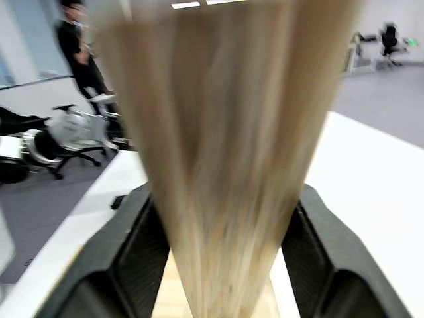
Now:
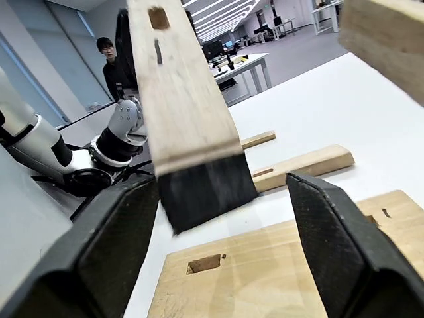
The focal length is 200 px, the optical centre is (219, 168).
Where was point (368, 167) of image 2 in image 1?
hidden
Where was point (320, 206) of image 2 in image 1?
on the gripper
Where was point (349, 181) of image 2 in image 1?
hidden
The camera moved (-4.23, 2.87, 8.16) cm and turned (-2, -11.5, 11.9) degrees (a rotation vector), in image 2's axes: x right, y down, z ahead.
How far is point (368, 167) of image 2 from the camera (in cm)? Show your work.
Match in image 1: hidden, so can't triangulate
Depth by eye ≈ 24.5 cm
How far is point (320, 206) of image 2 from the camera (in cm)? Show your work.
Match in image 1: it moves with the camera, so can't triangulate
Depth by eye ≈ 6.9 cm
